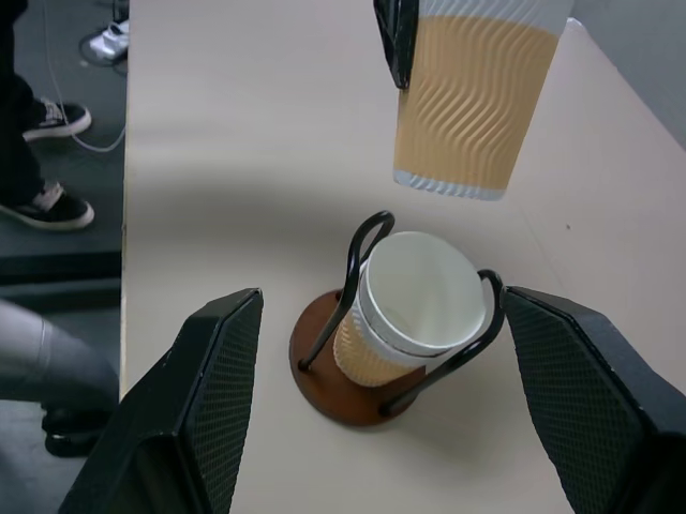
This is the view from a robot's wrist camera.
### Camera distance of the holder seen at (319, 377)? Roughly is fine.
Looks like 11in.

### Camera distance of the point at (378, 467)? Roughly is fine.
Looks like 11in.

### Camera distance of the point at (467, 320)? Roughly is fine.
Looks like 9in.

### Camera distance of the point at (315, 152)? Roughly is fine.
Looks like 16in.

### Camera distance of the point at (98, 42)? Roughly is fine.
Looks like 55in.

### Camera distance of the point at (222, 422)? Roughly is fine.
Looks like 3in.

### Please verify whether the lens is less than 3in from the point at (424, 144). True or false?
False.

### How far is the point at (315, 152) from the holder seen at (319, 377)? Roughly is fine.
That's roughly 9in.

